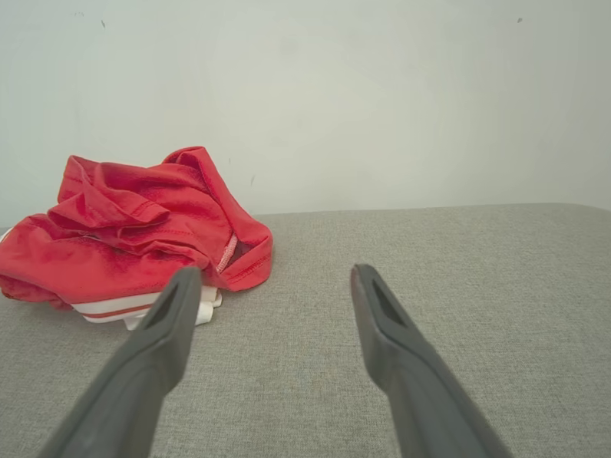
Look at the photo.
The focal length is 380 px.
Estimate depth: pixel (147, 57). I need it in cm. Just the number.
55.5
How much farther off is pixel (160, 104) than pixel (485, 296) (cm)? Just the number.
29.8
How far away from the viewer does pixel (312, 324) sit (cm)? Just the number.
25.7
